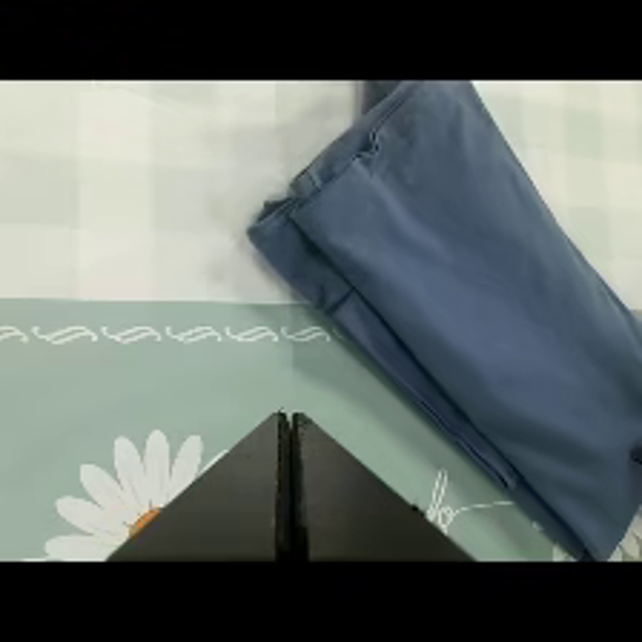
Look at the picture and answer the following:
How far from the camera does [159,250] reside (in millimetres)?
384

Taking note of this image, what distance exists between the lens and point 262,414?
1.308ft

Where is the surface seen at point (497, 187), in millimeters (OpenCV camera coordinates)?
(122, -89, 424)

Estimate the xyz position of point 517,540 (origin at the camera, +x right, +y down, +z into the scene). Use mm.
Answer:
(146, 139, 460)

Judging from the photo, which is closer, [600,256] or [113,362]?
[113,362]

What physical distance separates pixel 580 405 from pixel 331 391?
15.8 centimetres

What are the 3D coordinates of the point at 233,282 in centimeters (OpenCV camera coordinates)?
(-3.8, -2.9, 40.0)

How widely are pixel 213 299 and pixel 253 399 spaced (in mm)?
62

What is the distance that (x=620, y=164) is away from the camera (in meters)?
0.536

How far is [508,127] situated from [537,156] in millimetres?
31

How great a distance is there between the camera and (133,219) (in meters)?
0.380

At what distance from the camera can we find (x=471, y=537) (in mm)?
446

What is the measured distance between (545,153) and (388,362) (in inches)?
8.50

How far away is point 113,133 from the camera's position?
1.248 feet

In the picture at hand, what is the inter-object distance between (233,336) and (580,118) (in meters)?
0.327

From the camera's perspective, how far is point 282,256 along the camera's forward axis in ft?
1.334

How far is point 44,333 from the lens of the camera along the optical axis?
1.163 feet

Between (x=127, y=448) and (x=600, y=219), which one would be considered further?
(x=600, y=219)

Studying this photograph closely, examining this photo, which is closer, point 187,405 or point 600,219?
point 187,405

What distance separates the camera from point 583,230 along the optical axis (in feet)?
1.686

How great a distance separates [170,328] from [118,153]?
0.101m
